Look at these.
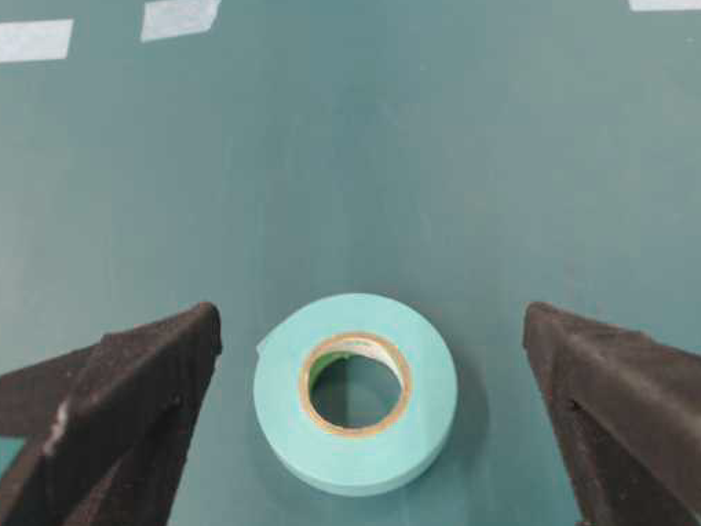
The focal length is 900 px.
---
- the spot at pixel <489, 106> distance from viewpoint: 11.3 inches.
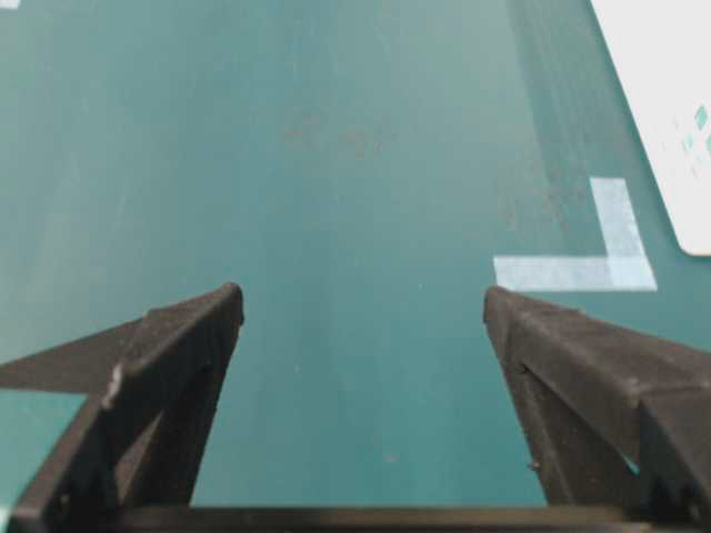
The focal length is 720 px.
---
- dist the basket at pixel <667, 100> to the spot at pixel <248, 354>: 9.2 inches.
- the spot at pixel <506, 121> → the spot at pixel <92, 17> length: 9.0 inches.
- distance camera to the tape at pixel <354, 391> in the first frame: 9.6 inches.
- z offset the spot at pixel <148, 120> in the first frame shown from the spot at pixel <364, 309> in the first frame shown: 2.0 inches.
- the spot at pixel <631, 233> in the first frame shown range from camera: 10.4 inches.
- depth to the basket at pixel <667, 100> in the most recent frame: 13.7 inches.
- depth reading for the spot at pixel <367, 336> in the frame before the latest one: 9.5 inches.
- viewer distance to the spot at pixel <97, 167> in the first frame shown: 11.3 inches.
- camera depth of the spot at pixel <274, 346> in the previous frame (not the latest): 9.4 inches.
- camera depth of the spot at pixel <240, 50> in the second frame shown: 15.2 inches.
